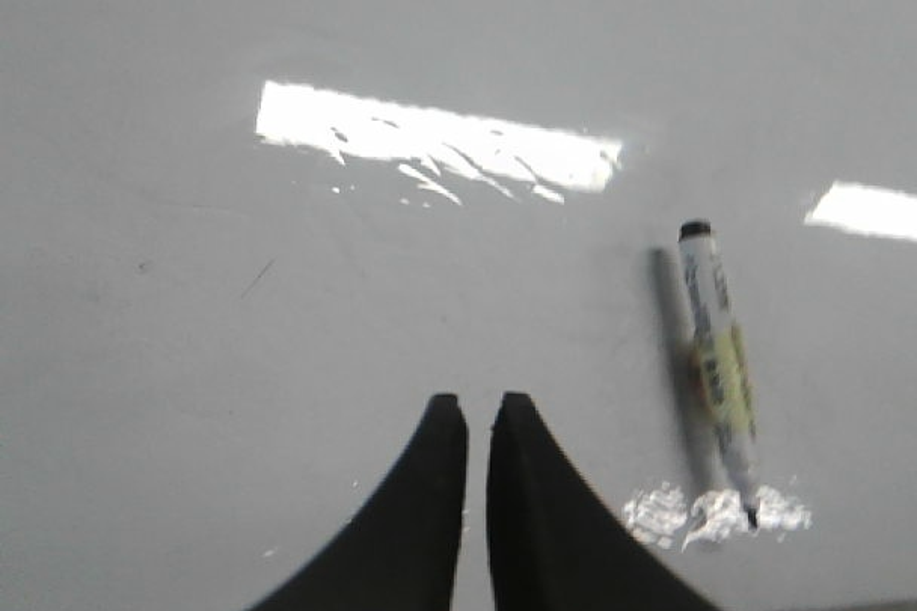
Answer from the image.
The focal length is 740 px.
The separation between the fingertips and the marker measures 21.7 centimetres.
